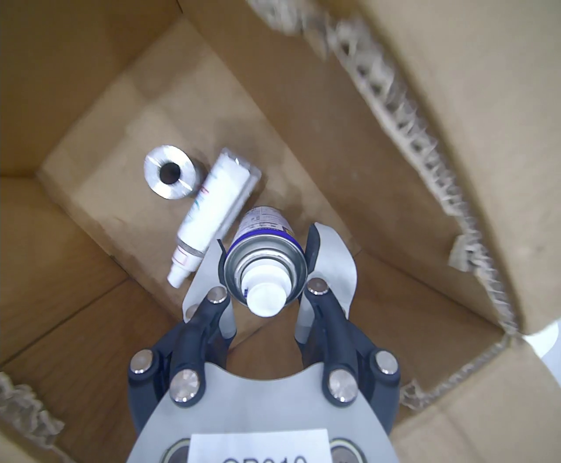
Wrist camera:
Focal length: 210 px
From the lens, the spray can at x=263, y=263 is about 9.1cm away.
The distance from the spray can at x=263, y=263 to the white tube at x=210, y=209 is 10.9cm.
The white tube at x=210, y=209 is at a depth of 18.2cm.
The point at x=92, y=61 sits 15.1cm from the camera.
